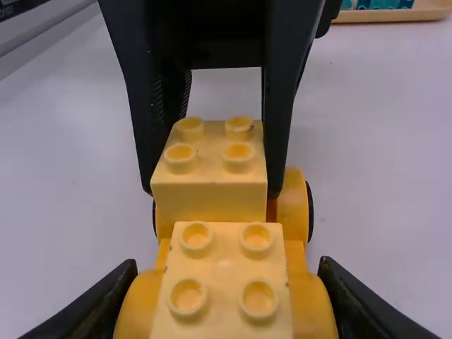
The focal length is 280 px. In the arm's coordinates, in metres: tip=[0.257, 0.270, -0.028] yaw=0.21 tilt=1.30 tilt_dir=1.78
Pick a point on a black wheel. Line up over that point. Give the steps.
Black wheel: at (308, 187)
Going straight down, the gripper lands at: (228, 274)
Offset right in the picture ≈ 0.033 m
Offset up in the picture ≈ 0.031 m
Picture right, in the arm's axes = (cos(yaw), sin(yaw)) = (cos(0.21), sin(0.21)) = (0.978, 0.208)
Picture up, in the arm's axes = (-sin(yaw), cos(yaw)) = (-0.208, 0.978)
Move = offset right × picture right + offset up × picture up = 0.033 × (0.978, 0.208) + 0.031 × (-0.208, 0.978) = (0.026, 0.037) m
Goal = tip + move = (0.257, 0.270) + (0.026, 0.037) = (0.283, 0.307) m
Length of the move = √(0.026² + 0.037²) = 0.045 m
Already lined up (within 0.02 m)? 0.045 ≥ 0.02, so no
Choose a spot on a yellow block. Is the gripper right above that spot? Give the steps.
Yellow block: at (292, 206)
Going straight down, the gripper lands at: (228, 274)
Offset right in the picture ≈ 0.024 m
Offset up in the picture ≈ 0.017 m
Picture right, in the arm's axes = (cos(yaw), sin(yaw)) = (cos(0.21), sin(0.21)) = (0.978, 0.208)
Picture up, in the arm's axes = (-sin(yaw), cos(yaw)) = (-0.208, 0.978)
Move = offset right × picture right + offset up × picture up = 0.024 × (0.978, 0.208) + 0.017 × (-0.208, 0.978) = (0.020, 0.022) m
Goal = tip + move = (0.257, 0.270) + (0.020, 0.022) = (0.277, 0.292) m
Length of the move = √(0.020² + 0.022²) = 0.030 m
Lined up (within 0.02 m)? 0.030 ≥ 0.02, so no
